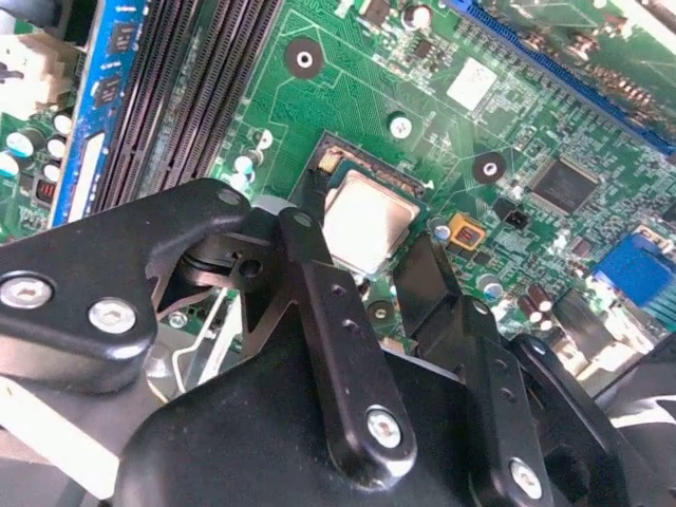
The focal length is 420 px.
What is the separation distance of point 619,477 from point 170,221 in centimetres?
11.2

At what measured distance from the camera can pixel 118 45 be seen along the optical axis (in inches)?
4.26

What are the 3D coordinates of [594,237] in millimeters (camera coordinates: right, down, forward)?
(103, -5, 166)

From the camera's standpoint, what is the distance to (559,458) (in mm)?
104

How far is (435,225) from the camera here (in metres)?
0.155

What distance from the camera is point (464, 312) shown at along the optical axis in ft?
0.390

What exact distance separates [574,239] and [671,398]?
65 mm

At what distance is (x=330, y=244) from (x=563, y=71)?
0.300ft

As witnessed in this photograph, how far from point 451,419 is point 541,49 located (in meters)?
0.097

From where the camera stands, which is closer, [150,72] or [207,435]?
[207,435]

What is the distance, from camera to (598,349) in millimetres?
155

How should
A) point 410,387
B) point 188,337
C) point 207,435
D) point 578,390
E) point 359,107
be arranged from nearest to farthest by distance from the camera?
point 207,435
point 410,387
point 578,390
point 359,107
point 188,337

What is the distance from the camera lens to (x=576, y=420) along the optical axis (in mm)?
103

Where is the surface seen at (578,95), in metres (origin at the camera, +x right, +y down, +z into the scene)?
(0.077, -0.049, 0.131)

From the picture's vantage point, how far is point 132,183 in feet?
0.474

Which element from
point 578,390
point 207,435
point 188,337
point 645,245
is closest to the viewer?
point 207,435

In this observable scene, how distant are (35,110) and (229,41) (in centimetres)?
5.8

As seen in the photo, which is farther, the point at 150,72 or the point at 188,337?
the point at 188,337

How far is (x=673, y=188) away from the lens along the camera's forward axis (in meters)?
0.155

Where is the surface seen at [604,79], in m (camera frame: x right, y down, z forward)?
(0.067, -0.043, 0.104)

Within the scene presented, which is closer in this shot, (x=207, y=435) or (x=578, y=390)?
(x=207, y=435)

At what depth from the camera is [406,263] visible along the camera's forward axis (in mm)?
156
